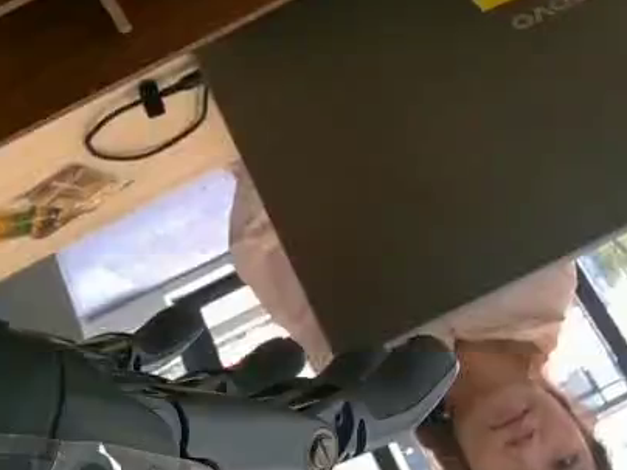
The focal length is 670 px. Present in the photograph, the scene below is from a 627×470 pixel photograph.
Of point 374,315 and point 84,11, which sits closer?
point 84,11

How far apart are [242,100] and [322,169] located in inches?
2.63

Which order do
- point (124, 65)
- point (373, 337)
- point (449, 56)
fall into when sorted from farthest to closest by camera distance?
point (449, 56) > point (373, 337) > point (124, 65)

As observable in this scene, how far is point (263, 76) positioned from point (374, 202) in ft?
0.339

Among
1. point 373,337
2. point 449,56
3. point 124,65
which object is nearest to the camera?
point 124,65

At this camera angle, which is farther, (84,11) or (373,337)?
(373,337)

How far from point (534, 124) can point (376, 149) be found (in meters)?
0.069

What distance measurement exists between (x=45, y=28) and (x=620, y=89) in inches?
9.28

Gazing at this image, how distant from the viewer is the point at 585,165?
28.1cm

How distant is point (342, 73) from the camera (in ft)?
1.107

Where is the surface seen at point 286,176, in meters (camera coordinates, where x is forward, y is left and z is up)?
(0.311, 0.013, 0.028)

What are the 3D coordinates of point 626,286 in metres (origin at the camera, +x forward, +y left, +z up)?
(3.301, -1.485, -0.241)

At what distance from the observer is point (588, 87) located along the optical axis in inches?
11.81

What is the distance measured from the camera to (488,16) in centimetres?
33.7

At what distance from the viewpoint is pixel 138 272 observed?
3.041m

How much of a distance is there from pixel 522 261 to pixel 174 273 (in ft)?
10.143

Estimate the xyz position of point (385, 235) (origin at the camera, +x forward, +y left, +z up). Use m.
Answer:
(0.284, -0.030, 0.000)

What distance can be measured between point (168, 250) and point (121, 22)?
283.4 centimetres

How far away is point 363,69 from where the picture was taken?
0.336 metres

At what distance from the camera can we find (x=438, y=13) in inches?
13.61

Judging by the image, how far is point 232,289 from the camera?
136.84 inches

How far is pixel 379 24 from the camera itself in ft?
1.150
